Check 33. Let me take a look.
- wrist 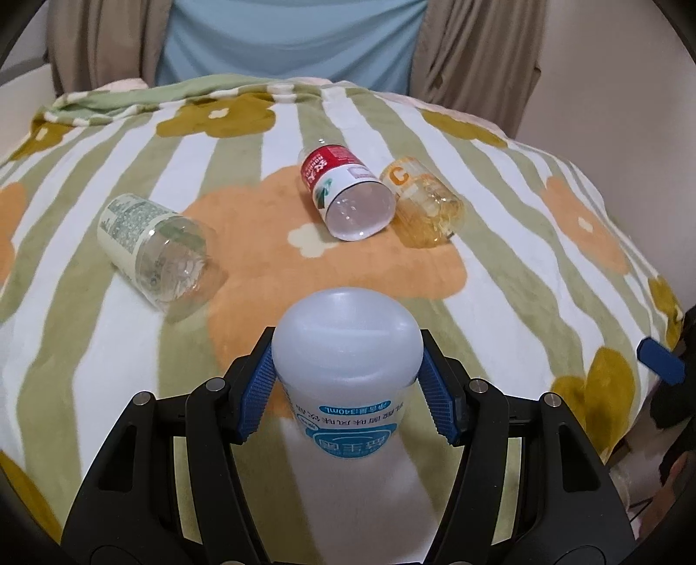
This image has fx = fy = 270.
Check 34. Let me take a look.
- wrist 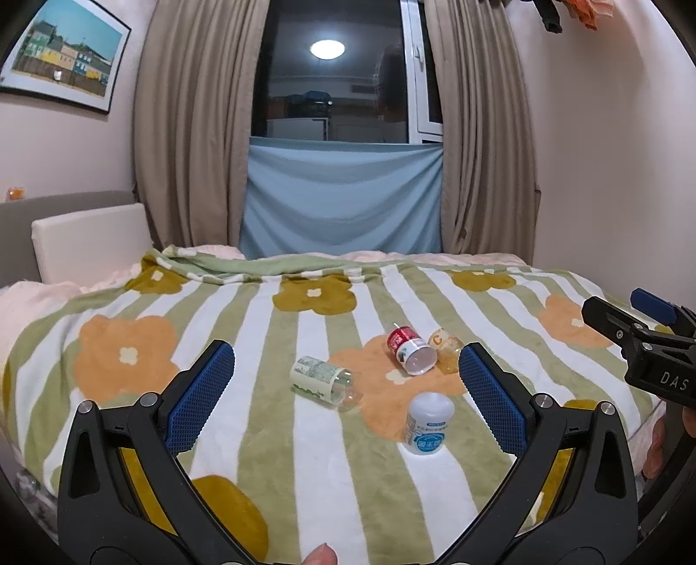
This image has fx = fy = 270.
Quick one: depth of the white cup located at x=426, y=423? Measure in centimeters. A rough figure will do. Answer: approximately 29 cm
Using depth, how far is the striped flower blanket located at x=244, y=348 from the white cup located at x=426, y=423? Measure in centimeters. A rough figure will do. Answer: approximately 40 cm
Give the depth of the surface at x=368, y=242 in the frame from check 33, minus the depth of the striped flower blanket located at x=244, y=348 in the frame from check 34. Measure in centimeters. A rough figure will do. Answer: -29 cm
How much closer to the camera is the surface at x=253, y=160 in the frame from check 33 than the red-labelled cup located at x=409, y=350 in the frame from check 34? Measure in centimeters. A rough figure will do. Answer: 14 cm
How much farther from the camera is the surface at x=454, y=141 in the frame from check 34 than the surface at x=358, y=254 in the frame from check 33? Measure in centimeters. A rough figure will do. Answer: 105 cm
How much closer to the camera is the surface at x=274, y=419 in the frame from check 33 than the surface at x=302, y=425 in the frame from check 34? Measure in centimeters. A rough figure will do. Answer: 22 cm
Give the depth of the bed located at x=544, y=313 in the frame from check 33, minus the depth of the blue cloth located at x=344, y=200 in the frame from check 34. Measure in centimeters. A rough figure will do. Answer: -116 cm
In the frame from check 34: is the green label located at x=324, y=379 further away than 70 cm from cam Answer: no
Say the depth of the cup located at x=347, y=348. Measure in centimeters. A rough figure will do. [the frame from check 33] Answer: approximately 8 cm
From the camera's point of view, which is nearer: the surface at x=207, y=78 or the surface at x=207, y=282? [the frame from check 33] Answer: the surface at x=207, y=282
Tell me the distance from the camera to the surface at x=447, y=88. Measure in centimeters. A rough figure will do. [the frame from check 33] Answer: approximately 95 cm
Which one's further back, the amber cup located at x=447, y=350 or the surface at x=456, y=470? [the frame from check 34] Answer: the amber cup located at x=447, y=350
